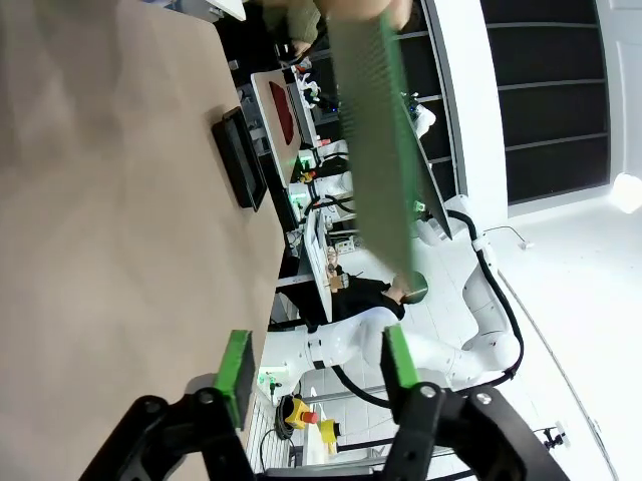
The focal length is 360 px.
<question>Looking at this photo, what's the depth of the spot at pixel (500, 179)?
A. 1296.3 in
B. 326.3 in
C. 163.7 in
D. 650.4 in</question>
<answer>C.</answer>
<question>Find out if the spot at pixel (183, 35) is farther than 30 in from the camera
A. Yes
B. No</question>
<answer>B.</answer>
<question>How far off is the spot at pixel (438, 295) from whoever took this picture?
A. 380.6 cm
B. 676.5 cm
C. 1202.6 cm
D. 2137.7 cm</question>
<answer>A.</answer>
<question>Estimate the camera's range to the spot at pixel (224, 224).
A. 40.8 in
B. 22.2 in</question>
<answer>B.</answer>
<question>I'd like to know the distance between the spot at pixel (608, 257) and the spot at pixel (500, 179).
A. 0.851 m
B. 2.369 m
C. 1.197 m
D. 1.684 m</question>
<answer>D.</answer>
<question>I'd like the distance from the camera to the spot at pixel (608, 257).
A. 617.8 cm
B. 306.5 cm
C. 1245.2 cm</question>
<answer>B.</answer>
